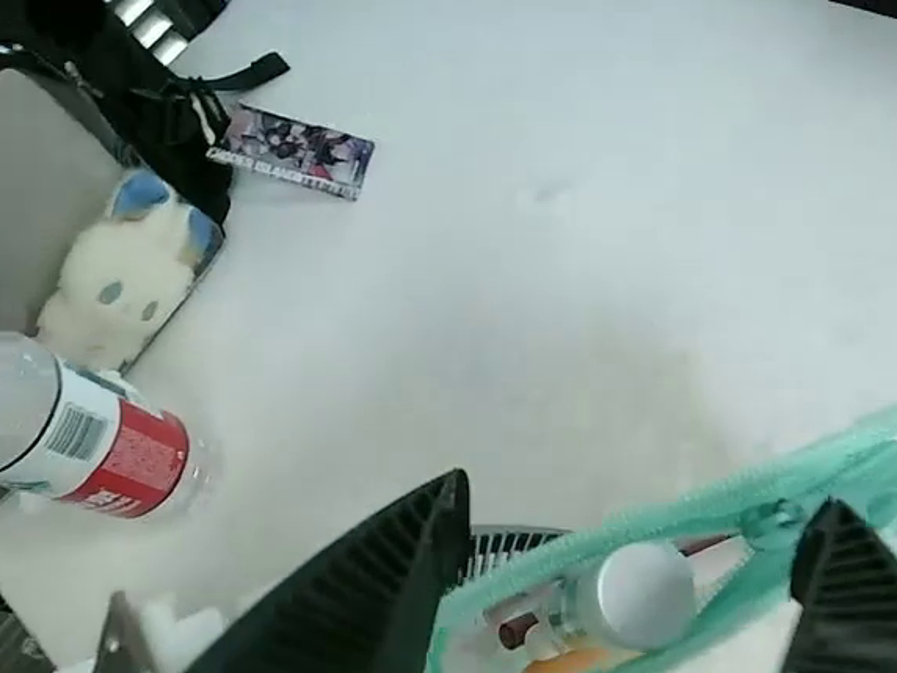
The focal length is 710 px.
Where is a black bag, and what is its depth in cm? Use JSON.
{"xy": [168, 116], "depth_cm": 43.1}
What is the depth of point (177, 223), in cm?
44.1
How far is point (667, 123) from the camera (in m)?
0.45
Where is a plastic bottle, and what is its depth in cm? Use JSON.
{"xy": [85, 443], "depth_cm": 32.8}
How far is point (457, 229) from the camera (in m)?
0.45
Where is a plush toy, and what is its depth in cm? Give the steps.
Location: (130, 267)
Edge pixels: (75, 240), (168, 314)
Apparent span = sqrt((168 - 75)^2 + (314 - 240)^2) = 119 px
Actual span: about 6.9 cm
Depth = focal length * actual span / apparent span = 710 * 6.9 / 119 = 41.2 cm
